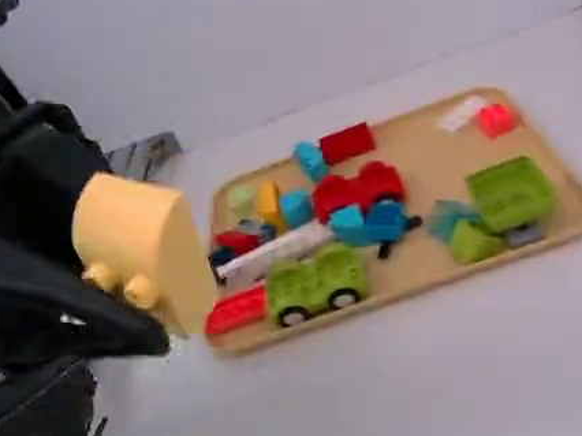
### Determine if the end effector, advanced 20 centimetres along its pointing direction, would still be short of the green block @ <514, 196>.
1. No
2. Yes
2. Yes

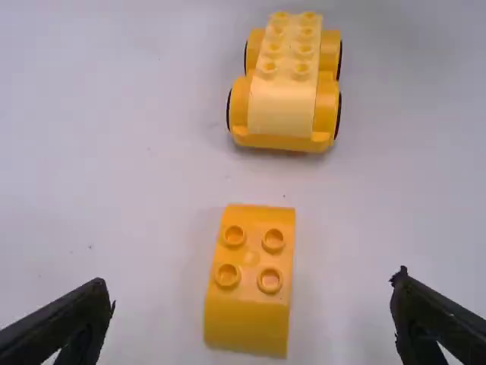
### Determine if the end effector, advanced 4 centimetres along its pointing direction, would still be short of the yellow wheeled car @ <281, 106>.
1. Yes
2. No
1. Yes

